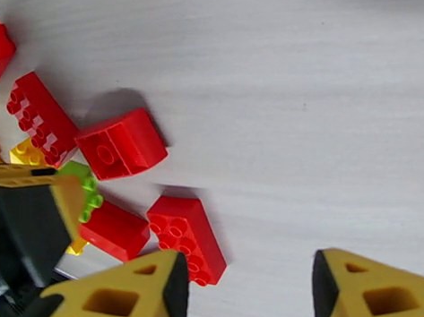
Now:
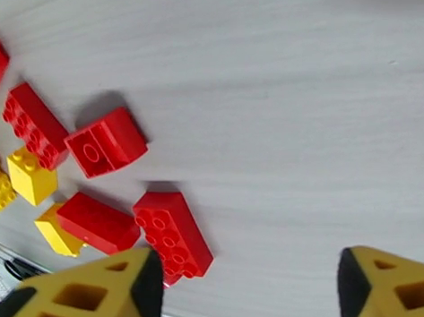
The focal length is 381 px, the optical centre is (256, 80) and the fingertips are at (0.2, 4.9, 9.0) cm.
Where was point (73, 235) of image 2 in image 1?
[83, 238]
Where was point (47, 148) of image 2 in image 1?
[54, 144]
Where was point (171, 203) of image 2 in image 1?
[189, 211]
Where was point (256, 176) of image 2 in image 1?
[283, 189]
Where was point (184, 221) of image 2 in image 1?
[201, 229]
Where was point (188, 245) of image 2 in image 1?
[204, 254]
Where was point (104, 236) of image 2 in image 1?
[115, 241]
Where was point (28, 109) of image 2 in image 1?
[35, 102]
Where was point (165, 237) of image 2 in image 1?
[180, 245]
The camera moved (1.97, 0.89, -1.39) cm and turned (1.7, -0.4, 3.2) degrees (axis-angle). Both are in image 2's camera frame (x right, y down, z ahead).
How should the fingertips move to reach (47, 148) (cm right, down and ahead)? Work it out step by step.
Match in image 1: (54, 144)
Lens distortion: small
With the camera's turn undone = (54, 144) rotated by (-1.7, 0.4, -3.2) degrees = (60, 167)
Disparity in y = 167 − 148 = 19 px
Pixels from centre = 167 − 80 = 87 px
Depth = (focal length × move down − pixels from centre × move ahead) ÷ disparity = (381 × 0.89 − 87 × (-1.39)) ÷ 19 = (339.09 − (-120.93)) ÷ 19 = 460.02 ÷ 19 = 24.2 cm
Right of the camera ≈ -15.3 cm
Down from the camera ≈ 4.9 cm
From the fingertips = (right, down, depth) − fingertips = (-15.3, 4.9, 24.2) − (0.2, 4.9, 9.0) = (-15.5, 0.0, 15.2) cm
Between the fingers? no
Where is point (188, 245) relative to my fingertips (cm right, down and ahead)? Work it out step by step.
Match in image 1: (204, 254)
Lens distortion: too large to triangulate
Estimated depth ≈ 22.8 cm
Right of the camera ≈ -4.4 cm
Down from the camera ≈ 10.8 cm
From the fingertips = (right, down, depth) − fingertips = (-4.4, 10.8, 22.8) − (0.2, 4.9, 9.0) = (-4.6, 5.9, 13.8) cm
Between the fingers? no
